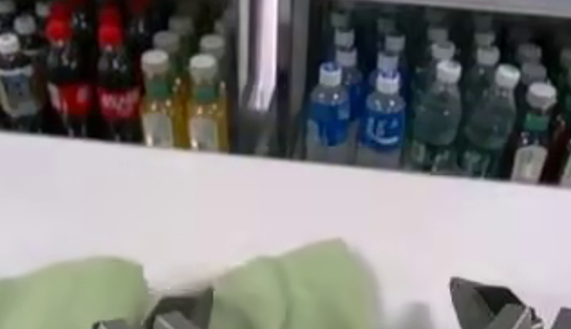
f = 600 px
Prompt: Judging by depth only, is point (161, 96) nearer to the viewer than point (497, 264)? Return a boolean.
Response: False

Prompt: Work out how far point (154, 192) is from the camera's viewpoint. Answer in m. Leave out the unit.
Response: 0.266

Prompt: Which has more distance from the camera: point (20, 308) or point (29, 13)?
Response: point (29, 13)

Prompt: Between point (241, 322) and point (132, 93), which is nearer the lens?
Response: point (241, 322)

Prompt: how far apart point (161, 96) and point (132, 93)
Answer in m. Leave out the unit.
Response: 0.044

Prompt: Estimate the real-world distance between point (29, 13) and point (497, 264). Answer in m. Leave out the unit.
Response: 0.960

